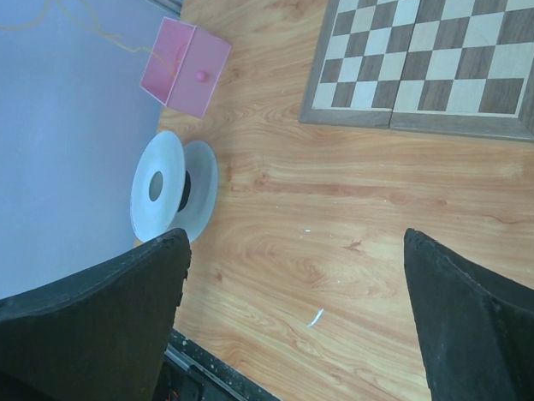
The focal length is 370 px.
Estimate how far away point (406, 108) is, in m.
0.371
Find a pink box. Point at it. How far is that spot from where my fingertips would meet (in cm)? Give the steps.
Where the fingertips would meet: pixel (292, 237), depth ≈ 14.9 cm
Pink box: pixel (180, 79), depth ≈ 64.6 cm
Ahead = object depth − fingertip depth = 64.6 − 14.9 = 49.7 cm
Right of the fingertips ≈ -21.6 cm
Down from the fingertips ≈ -21.9 cm
Distance = √(ahead² + right² + down²) = √(49.7² + (-21.6)² + (-21.9)²) = 58.4 cm
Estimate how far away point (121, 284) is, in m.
0.097
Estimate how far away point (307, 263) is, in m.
0.460
